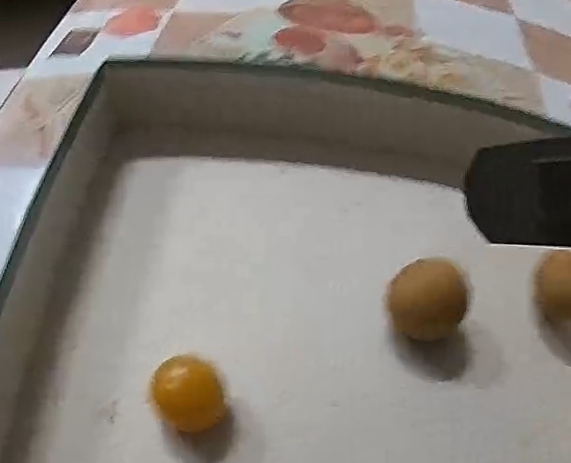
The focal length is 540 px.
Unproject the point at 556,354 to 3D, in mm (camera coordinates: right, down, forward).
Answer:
(97, 37, 174)

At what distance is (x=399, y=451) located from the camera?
149 mm

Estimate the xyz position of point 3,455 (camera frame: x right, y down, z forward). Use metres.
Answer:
(-0.084, 0.063, 0.136)

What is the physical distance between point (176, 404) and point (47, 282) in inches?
2.55

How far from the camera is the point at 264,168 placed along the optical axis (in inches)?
8.37

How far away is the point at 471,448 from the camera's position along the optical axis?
15.1 centimetres

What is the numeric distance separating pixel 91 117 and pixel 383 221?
0.371 feet

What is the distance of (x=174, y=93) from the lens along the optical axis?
21.1cm

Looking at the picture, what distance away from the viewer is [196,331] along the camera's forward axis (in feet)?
0.552

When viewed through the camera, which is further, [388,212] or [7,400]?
[388,212]

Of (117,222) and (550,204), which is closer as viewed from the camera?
(550,204)

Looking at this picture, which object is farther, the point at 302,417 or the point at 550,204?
the point at 302,417

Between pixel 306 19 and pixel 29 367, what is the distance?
224mm

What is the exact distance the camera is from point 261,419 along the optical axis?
0.152 m

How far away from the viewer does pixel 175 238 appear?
190mm

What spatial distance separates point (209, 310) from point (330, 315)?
0.039 meters

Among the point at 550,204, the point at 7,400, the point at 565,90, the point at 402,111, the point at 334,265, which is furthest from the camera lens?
the point at 565,90

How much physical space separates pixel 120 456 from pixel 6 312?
0.177ft

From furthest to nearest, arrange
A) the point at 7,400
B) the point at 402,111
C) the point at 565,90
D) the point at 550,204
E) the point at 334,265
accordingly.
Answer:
the point at 565,90 → the point at 402,111 → the point at 334,265 → the point at 7,400 → the point at 550,204

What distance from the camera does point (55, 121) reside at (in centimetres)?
23.1

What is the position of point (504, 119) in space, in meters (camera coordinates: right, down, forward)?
(0.086, -0.049, 0.203)

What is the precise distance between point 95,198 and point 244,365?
3.45 inches

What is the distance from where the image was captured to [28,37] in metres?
1.185
